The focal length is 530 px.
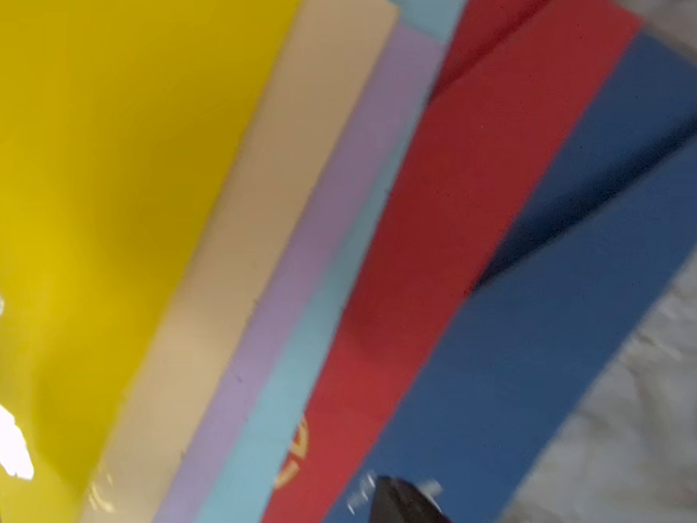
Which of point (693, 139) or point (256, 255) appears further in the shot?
point (693, 139)

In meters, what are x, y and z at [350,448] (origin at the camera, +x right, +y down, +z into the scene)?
(-0.001, 0.038, 0.126)

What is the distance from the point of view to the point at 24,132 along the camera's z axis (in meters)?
0.089

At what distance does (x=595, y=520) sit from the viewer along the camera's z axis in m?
0.154

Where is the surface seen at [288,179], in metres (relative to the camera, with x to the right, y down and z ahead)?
(-0.012, -0.015, 0.103)

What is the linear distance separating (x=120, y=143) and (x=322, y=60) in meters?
0.042

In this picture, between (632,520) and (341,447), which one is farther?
(632,520)

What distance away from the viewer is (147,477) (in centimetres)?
11.1

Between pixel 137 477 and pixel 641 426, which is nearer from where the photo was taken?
pixel 137 477

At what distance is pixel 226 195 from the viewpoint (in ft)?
0.339

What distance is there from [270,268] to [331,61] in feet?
0.130

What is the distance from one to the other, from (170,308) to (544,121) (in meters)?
0.082

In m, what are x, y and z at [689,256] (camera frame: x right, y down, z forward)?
(0.067, -0.002, 0.138)

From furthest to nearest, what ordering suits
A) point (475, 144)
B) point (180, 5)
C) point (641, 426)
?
point (641, 426) > point (475, 144) > point (180, 5)

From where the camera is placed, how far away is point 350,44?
4.02 inches

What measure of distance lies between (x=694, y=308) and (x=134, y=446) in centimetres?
12.6

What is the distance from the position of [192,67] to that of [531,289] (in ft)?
0.275

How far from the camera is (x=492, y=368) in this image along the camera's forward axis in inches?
5.20

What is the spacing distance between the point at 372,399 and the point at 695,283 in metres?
0.075

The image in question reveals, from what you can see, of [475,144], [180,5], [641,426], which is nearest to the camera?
[180,5]

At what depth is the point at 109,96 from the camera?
0.092m

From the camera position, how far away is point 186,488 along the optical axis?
0.373ft

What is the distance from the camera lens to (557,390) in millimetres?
138
